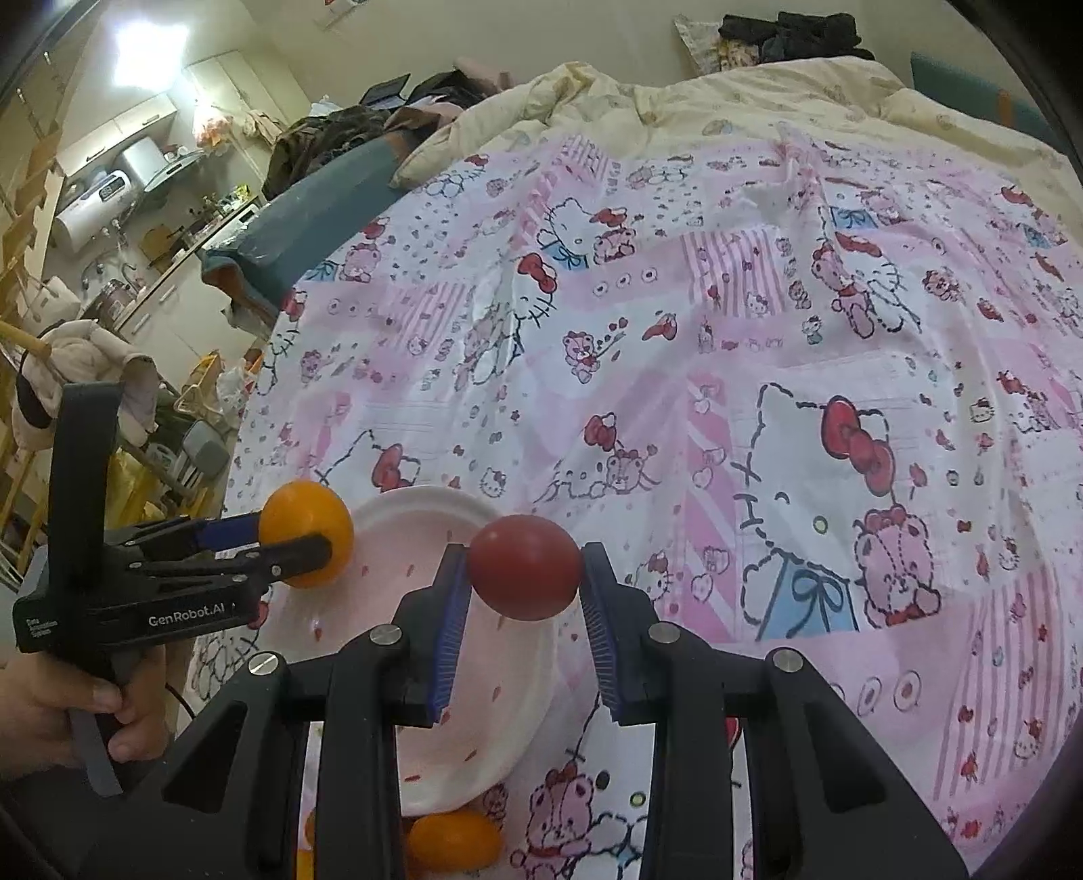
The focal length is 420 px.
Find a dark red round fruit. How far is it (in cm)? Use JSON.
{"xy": [525, 567], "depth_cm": 11.0}
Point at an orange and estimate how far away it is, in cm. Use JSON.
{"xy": [306, 525], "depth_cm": 19.6}
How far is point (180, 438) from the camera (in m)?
1.632
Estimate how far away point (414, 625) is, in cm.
8.0
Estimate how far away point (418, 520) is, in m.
0.257
